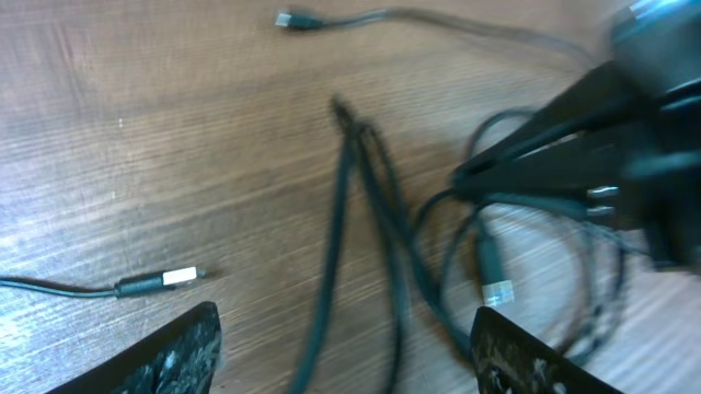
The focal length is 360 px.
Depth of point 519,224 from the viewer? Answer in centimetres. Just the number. 22
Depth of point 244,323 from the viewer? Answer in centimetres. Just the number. 16
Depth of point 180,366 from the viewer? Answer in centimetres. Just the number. 8
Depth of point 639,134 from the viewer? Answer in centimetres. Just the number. 12
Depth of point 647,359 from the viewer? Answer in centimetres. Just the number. 23
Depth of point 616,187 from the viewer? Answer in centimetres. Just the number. 13
